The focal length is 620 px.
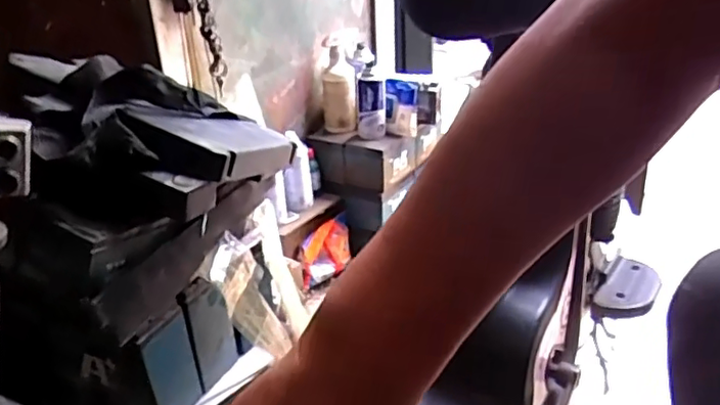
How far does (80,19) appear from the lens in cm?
100.4

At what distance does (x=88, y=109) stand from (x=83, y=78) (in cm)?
4.5

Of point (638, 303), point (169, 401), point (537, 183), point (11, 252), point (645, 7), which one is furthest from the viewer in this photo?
point (638, 303)

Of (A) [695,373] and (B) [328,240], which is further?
(B) [328,240]

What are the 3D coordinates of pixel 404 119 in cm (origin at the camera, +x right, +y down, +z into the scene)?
(9.8, -18.3, 135.6)

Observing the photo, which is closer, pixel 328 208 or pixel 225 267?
pixel 225 267

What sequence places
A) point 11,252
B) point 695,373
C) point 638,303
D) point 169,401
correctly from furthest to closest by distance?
1. point 638,303
2. point 169,401
3. point 11,252
4. point 695,373

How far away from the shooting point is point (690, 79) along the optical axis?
275 mm

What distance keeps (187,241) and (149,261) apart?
0.07m

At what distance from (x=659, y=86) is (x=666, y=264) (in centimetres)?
158.2

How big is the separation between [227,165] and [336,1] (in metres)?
0.81

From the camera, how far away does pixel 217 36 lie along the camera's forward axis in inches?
40.35

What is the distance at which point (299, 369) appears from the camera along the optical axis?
0.30 metres

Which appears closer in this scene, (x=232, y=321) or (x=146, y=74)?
(x=146, y=74)

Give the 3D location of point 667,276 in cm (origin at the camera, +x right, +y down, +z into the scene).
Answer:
(80.9, 19.5, 162.5)

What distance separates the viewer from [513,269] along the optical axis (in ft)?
0.99

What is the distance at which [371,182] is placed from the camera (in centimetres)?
138.1

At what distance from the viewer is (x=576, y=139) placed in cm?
29.2

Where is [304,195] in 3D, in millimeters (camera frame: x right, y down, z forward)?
(-119, -14, 1317)

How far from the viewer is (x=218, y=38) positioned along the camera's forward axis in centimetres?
102.7

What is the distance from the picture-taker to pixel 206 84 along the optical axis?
1.05 meters

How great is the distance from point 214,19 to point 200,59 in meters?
0.07

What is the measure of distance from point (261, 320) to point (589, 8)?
2.252 ft
